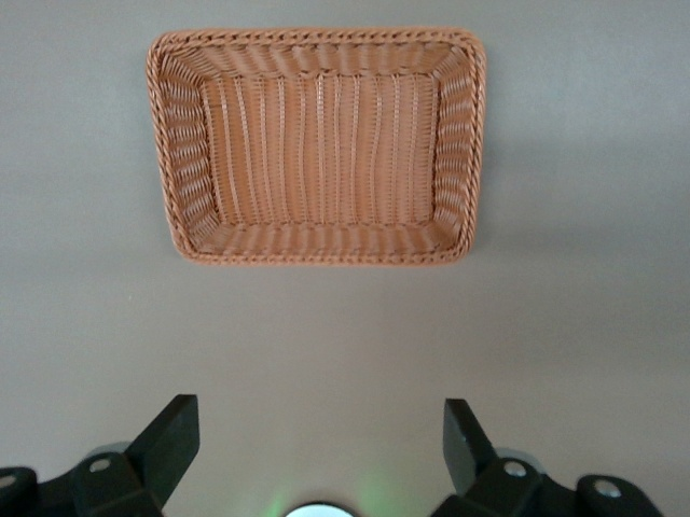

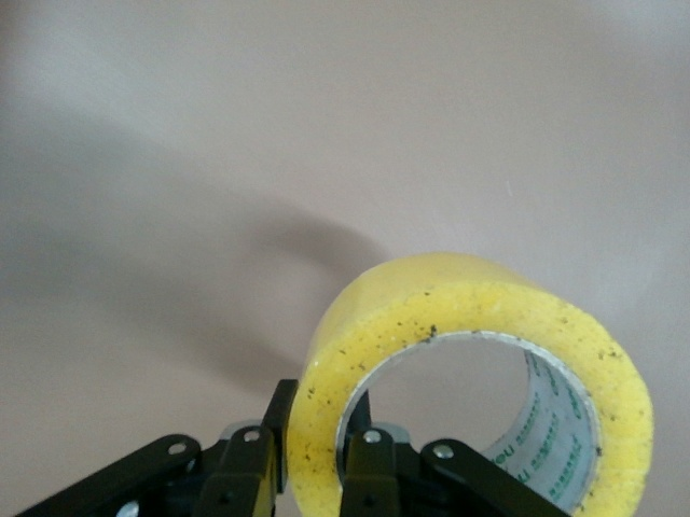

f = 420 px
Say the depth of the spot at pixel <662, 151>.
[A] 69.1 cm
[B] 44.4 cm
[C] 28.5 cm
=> [C]
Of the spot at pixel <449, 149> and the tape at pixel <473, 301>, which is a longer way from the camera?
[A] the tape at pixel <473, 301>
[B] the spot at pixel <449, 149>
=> [B]
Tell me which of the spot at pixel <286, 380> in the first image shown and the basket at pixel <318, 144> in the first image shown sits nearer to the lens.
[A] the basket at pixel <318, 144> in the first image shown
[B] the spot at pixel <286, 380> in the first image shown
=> [A]
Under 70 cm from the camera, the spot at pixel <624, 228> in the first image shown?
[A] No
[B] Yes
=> [B]
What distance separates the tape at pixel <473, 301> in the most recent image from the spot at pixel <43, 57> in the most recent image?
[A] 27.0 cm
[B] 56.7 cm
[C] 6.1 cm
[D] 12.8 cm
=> [A]
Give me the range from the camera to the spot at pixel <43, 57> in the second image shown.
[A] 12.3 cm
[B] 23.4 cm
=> [B]
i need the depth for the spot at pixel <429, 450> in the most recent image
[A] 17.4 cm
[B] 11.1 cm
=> [B]
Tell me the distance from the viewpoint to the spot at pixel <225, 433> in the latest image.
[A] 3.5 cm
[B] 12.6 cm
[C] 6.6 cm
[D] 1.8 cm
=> [B]
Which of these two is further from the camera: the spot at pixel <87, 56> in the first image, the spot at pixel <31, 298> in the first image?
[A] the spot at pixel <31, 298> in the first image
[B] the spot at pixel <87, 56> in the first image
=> [A]
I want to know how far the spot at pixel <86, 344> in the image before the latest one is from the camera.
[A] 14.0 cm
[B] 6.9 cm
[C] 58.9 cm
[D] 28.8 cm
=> [C]
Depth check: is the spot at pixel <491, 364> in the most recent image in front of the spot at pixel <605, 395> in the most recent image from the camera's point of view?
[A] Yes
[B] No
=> [B]
